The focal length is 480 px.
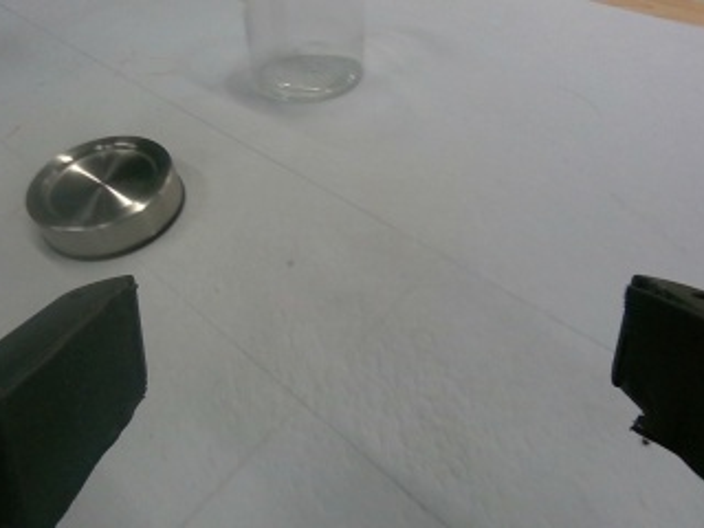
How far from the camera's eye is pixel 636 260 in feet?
0.712

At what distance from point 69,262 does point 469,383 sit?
0.619ft

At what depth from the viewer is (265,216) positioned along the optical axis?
23.9cm

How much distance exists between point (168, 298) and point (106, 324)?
0.467 feet

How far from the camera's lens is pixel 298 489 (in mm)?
158

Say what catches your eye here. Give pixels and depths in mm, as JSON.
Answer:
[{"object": "lid", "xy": [104, 196], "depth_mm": 224}, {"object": "jar", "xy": [304, 45], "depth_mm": 284}]

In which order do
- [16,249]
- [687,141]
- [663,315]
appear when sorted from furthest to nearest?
[687,141] > [16,249] > [663,315]

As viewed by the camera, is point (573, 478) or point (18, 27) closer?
point (573, 478)

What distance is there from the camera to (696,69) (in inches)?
12.48

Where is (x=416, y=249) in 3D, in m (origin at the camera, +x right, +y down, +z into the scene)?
(0.030, -0.007, 0.224)

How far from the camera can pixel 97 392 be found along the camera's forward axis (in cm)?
6.9

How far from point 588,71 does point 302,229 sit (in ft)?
0.746

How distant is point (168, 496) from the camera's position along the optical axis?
0.516 ft

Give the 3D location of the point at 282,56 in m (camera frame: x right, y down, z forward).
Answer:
(-0.043, -0.127, 0.290)

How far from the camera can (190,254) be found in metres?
0.224

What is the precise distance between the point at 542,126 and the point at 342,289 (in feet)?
0.537

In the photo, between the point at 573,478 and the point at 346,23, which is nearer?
the point at 573,478

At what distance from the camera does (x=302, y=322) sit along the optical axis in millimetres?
199
